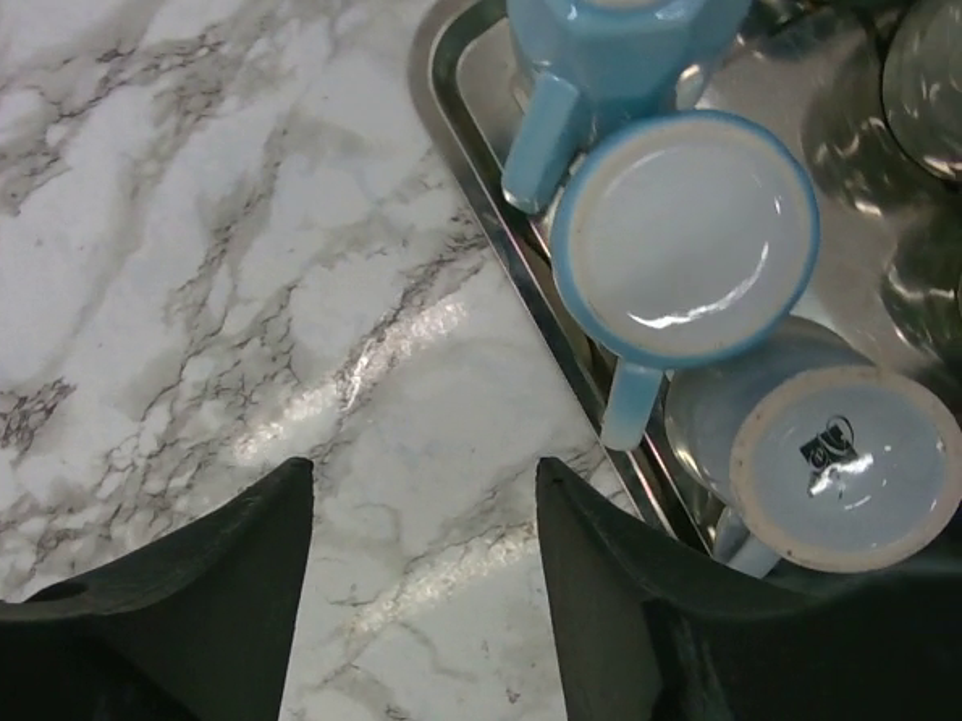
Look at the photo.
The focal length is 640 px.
After applying np.flipud to the image, which would appear lower, the light blue handle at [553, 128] or the cream-lined light blue cup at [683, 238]?
A: the light blue handle
B: the cream-lined light blue cup
Answer: A
If the image is revealed gradually from the bottom up, which of the cream-lined light blue cup or the light blue handle appears first?
A: the light blue handle
B: the cream-lined light blue cup
Answer: B
If you faced the camera, which of your ears, left or right, would be farther from the cream-lined light blue cup?
A: left
B: right
Answer: B
